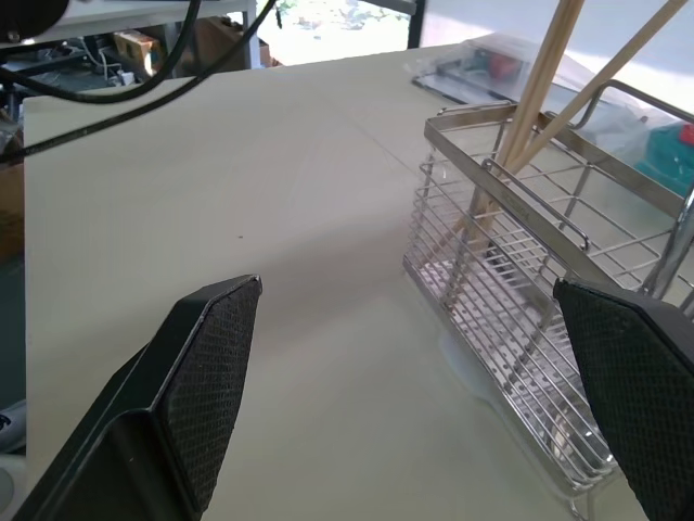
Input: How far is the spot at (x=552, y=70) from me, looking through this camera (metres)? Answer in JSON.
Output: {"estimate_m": 0.249}
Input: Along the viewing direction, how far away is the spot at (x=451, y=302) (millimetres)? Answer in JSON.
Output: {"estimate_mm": 327}
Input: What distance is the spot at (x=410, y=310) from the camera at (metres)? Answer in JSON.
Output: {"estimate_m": 0.340}
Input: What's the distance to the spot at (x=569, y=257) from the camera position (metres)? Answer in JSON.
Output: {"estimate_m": 0.201}
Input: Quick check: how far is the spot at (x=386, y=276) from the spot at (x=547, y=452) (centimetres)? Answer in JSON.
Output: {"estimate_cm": 17.5}
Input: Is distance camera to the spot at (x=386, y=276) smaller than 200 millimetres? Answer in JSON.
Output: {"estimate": false}
